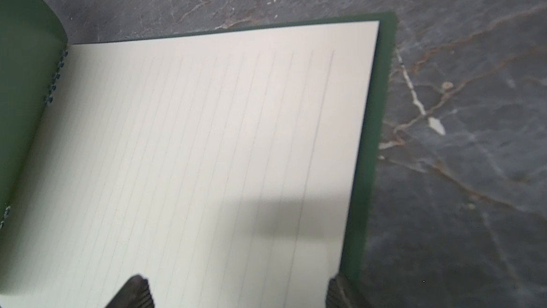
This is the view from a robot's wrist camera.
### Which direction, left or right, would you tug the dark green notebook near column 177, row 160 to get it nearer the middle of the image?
right

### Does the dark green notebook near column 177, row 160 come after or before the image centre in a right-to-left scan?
after

